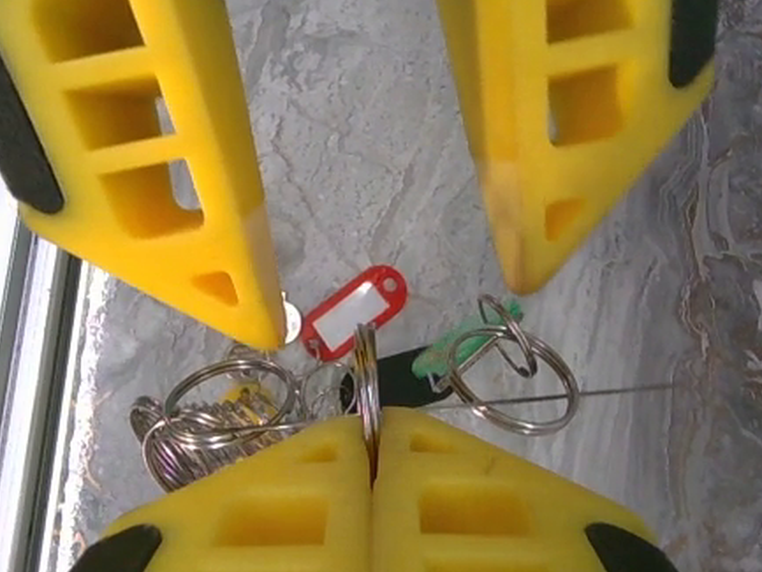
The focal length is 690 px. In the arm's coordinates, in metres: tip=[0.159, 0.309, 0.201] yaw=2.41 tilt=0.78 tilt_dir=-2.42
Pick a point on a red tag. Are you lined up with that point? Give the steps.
Red tag: pixel (354, 300)
Spot straight below the gripper: (317, 435)
Error right in the image ≈ 0.014 m
Error up in the image ≈ 0.052 m
Image right, in the arm's axes = (cos(yaw), sin(yaw)) = (cos(2.41), sin(2.41)) = (-0.744, 0.668)
Image up, in the arm's axes = (-sin(yaw), cos(yaw)) = (-0.668, -0.744)
Move = error right * image right + error up * image up = 0.014 * (-0.744, 0.668) + 0.052 * (-0.668, -0.744) = (-0.045, -0.029) m
New position = tip + move = (0.159, 0.309) + (-0.045, -0.029) = (0.114, 0.280) m
Distance to move = sqrt((-0.045)^2 + (-0.029)^2) = 0.054 m
Lined up (within 0.02 m)? 0.054 >= 0.02, so no
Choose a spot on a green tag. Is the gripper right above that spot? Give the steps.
Green tag: pixel (440, 358)
Spot straight below the gripper: (317, 435)
Error right in the image ≈ 0.048 m
Error up in the image ≈ 0.029 m
Image right, in the arm's axes = (cos(yaw), sin(yaw)) = (cos(2.41), sin(2.41)) = (-0.744, 0.668)
Image up, in the arm's axes = (-sin(yaw), cos(yaw)) = (-0.668, -0.744)
Move = error right * image right + error up * image up = 0.048 * (-0.744, 0.668) + 0.029 * (-0.668, -0.744) = (-0.055, 0.010) m
New position = tip + move = (0.159, 0.309) + (-0.055, 0.010) = (0.104, 0.319) m
Distance to move = sqrt((-0.055)^2 + 0.010^2) = 0.056 m
Lined up (within 0.02 m)? 0.056 >= 0.02, so no
